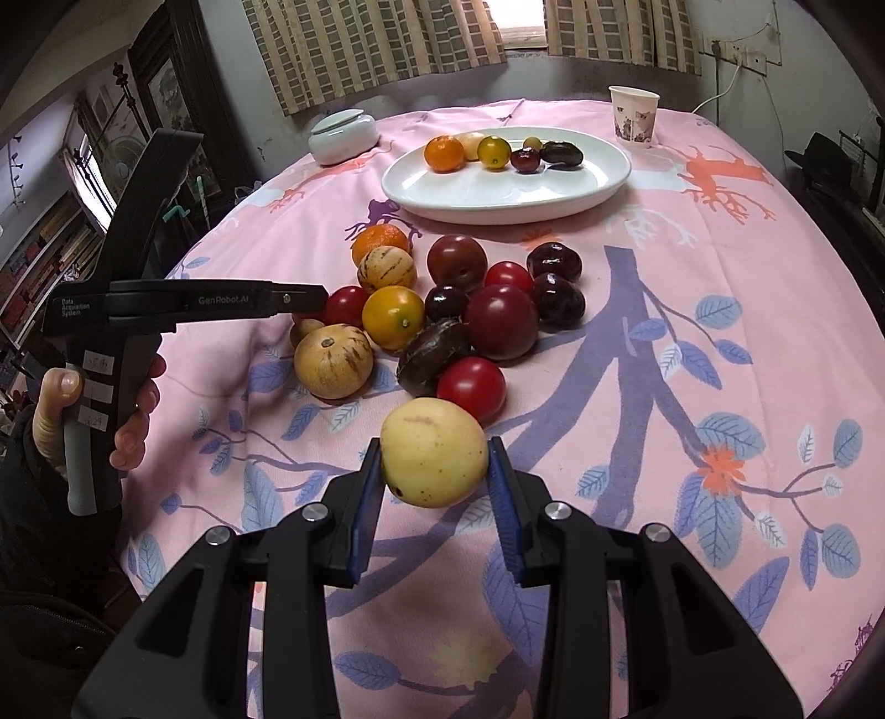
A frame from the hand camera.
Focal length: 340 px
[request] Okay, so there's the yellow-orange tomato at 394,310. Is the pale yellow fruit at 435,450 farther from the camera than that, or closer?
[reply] closer
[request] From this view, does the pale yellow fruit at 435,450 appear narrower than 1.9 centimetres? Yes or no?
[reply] no
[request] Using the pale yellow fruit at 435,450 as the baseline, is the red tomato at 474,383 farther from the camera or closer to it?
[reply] farther
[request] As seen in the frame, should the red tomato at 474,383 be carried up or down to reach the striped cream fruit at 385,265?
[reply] up
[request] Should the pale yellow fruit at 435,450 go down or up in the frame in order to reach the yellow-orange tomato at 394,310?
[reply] up
